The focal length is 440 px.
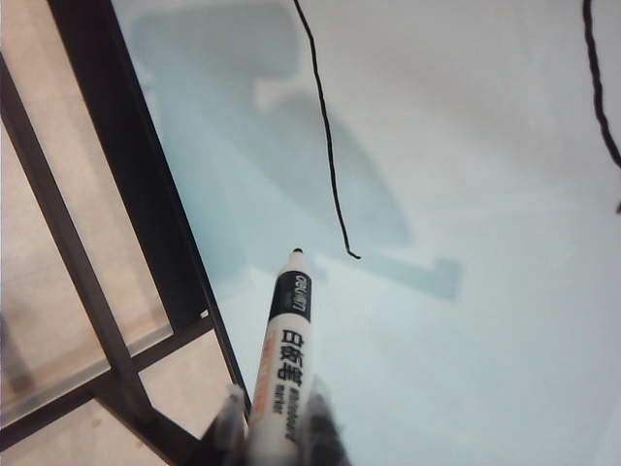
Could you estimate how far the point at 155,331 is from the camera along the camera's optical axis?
88.1cm

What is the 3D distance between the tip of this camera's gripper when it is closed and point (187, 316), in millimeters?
263

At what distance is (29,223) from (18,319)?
0.167m

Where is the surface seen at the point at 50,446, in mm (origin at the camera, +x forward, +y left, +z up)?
(773, 465, -376)

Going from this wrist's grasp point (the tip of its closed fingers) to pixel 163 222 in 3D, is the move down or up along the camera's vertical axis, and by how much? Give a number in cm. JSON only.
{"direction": "up", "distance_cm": 4.4}

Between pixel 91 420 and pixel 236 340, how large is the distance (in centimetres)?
64.8

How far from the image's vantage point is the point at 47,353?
2.612 ft

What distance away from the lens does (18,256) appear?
0.762 m

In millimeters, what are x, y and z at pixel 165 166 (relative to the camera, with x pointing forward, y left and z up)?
(322, 110, 47)

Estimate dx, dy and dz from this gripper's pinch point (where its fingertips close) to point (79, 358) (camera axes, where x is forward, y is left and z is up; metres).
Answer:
(0.734, 0.434, -0.201)

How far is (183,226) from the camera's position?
334 mm

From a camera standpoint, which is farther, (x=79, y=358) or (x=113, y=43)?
(x=79, y=358)

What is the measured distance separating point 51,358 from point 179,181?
0.671 m

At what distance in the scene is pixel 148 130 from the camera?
31.5cm

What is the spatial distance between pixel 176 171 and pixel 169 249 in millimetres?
60

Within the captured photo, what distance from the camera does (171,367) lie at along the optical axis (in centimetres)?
92.5

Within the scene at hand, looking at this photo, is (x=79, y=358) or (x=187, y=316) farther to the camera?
(x=79, y=358)

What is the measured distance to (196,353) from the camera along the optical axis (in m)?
0.964

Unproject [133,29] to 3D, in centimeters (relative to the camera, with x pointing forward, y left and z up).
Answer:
(28.9, 11.9, 13.1)

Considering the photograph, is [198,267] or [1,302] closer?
[198,267]

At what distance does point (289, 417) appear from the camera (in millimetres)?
87

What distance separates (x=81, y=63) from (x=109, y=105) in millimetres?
30

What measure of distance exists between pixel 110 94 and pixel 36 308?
2.108 ft

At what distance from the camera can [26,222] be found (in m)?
0.765
